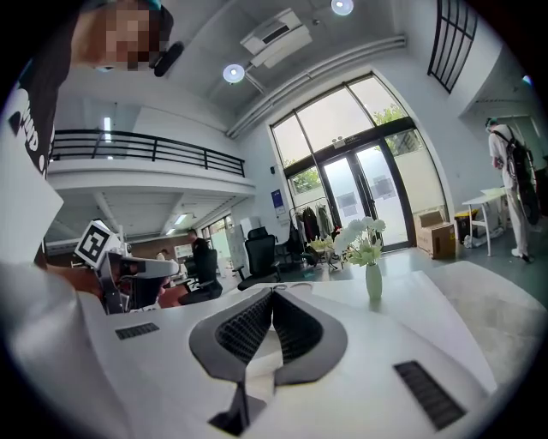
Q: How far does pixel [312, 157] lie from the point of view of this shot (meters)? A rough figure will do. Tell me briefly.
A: Around 3.2 m.
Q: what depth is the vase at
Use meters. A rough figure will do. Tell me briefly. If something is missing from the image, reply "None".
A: 0.3 m from the camera.
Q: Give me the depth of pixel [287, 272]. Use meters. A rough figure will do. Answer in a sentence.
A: It's roughly 3.2 m from the lens.
